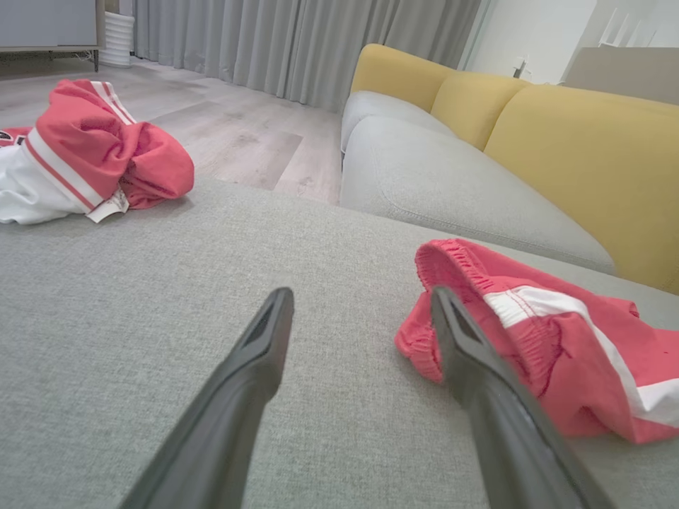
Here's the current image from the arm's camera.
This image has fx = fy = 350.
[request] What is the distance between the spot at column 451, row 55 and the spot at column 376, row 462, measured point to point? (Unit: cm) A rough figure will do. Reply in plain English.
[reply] From the spot at column 451, row 55 to the spot at column 376, row 462 it is 393 centimeters.
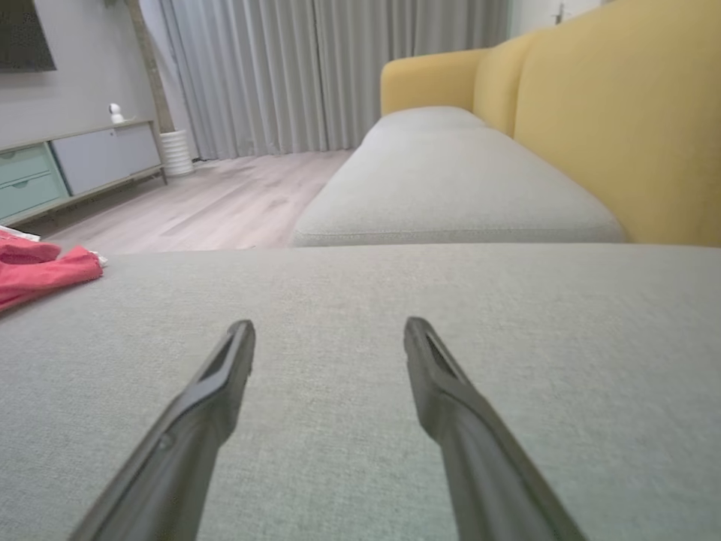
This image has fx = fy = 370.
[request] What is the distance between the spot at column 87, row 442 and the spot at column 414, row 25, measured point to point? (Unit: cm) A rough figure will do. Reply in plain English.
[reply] From the spot at column 87, row 442 to the spot at column 414, row 25 it is 383 centimeters.
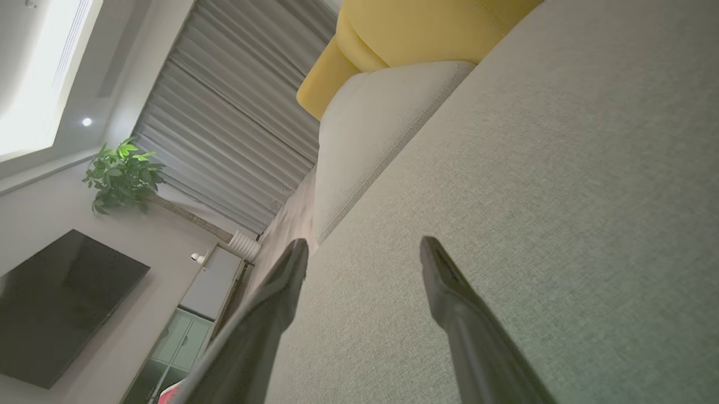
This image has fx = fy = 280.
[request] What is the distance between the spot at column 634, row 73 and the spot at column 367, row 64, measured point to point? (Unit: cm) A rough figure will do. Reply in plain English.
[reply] From the spot at column 634, row 73 to the spot at column 367, row 64 it is 179 centimeters.
